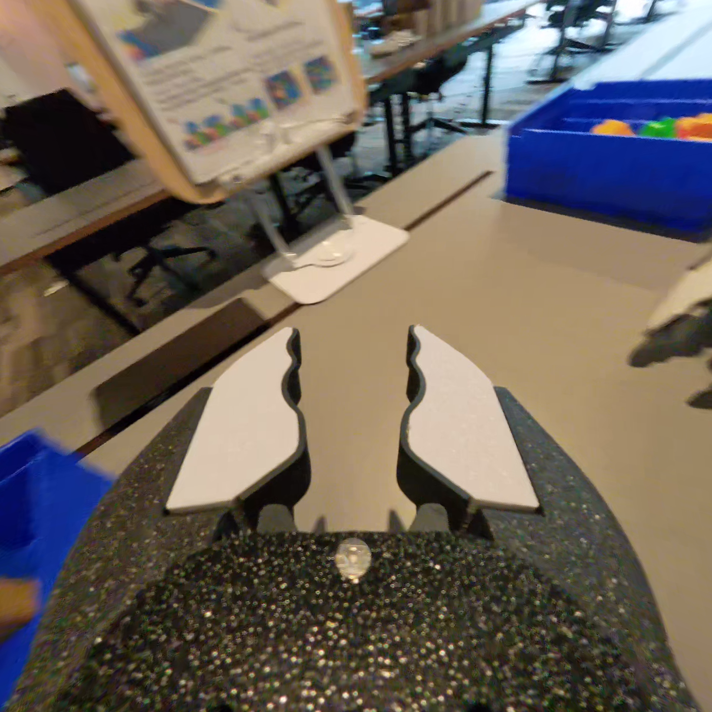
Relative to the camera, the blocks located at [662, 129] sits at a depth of 414mm.
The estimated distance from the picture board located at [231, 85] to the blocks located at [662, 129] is 580mm.
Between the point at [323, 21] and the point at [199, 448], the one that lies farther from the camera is the point at [323, 21].
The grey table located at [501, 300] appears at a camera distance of 381mm.
